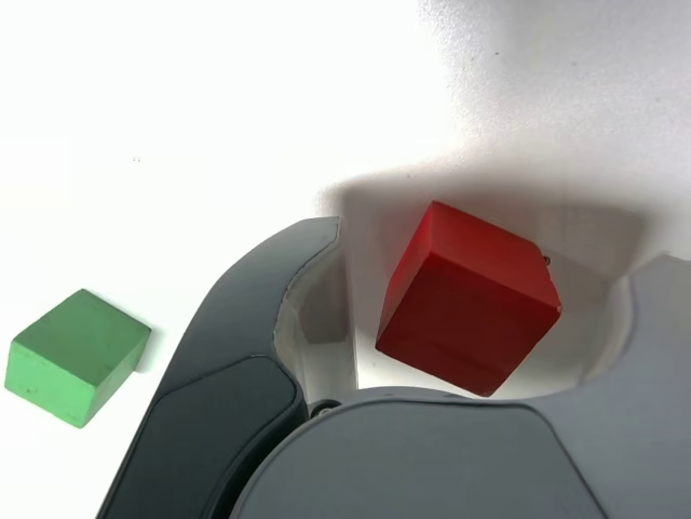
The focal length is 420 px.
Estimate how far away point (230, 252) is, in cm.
17.6
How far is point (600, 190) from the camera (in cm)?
13.2
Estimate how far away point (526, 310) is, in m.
0.11
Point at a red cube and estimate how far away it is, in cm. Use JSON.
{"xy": [470, 304], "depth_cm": 11.6}
